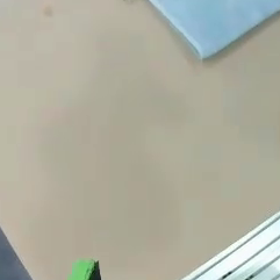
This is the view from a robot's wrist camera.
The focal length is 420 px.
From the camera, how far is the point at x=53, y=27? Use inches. 27.9 in
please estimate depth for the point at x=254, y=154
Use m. 0.622 m
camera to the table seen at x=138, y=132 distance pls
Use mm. 657 mm
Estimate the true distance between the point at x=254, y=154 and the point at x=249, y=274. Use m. 0.248 m
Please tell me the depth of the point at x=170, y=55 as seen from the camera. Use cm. 66.8 cm
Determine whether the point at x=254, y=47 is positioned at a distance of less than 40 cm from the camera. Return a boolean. false
